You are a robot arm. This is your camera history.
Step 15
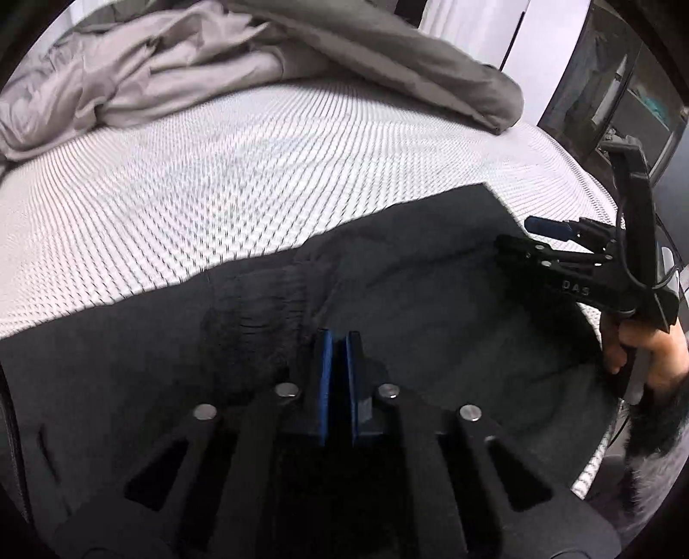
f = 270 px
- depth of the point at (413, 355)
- around 13.8 cm
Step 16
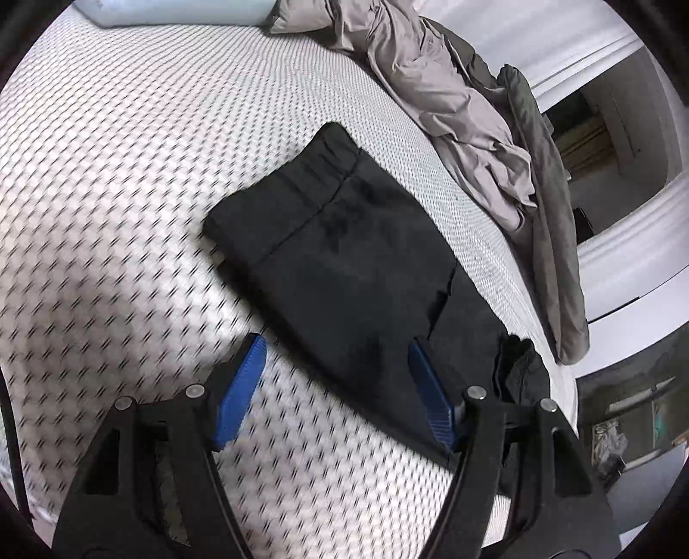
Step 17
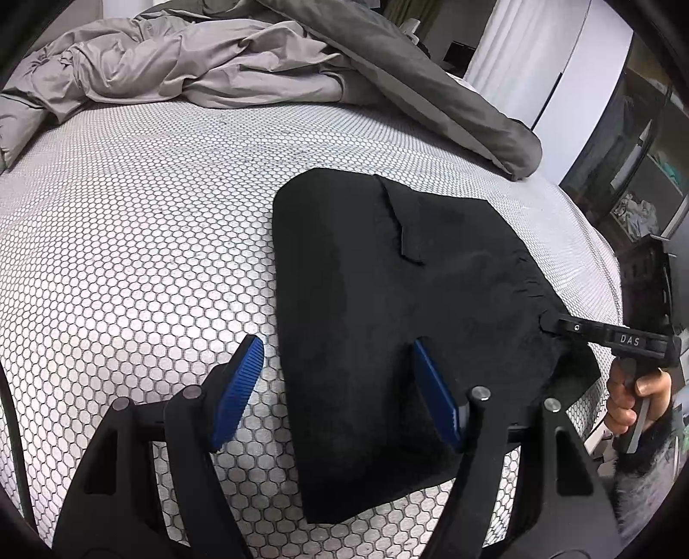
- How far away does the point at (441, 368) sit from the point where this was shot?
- around 9.3 cm
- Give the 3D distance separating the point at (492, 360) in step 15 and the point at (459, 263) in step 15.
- around 7.7 cm
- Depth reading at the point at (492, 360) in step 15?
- around 14.4 cm
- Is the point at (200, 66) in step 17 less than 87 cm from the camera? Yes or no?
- yes
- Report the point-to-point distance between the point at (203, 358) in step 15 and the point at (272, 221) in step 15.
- around 11.3 cm
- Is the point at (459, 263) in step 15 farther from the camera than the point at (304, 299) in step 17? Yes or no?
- yes
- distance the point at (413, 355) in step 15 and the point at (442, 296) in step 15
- around 4.9 cm
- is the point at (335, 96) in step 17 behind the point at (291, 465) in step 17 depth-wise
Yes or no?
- yes
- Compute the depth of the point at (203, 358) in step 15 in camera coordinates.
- around 11.5 cm
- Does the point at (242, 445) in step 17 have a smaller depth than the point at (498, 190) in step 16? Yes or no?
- yes
